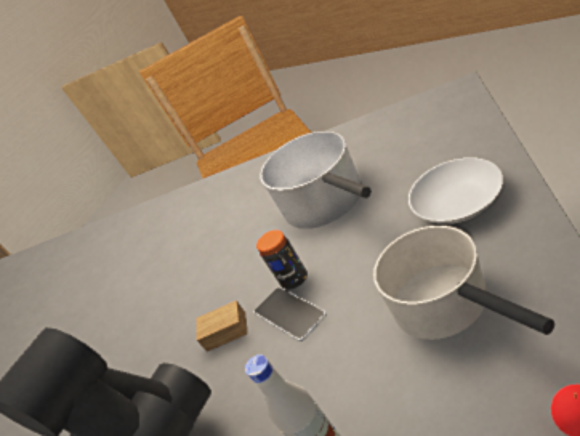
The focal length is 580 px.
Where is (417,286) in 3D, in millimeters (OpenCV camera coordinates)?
(225, 120, 1001)

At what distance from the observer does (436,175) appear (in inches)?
46.33

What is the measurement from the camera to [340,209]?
4.097ft

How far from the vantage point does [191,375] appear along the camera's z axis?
3.025 feet

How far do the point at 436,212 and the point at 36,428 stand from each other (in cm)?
76.5

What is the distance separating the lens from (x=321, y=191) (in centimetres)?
121.1

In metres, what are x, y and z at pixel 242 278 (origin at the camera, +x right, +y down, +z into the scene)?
(-0.098, 0.128, 1.245)

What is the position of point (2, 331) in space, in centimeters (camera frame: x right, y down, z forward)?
(-70.2, 28.2, 150.5)

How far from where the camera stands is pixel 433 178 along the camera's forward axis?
117.6 cm

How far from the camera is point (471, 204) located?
3.605ft

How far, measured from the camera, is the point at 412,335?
925 millimetres

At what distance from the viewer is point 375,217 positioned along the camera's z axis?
1.205 meters

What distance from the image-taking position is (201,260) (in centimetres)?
136.4
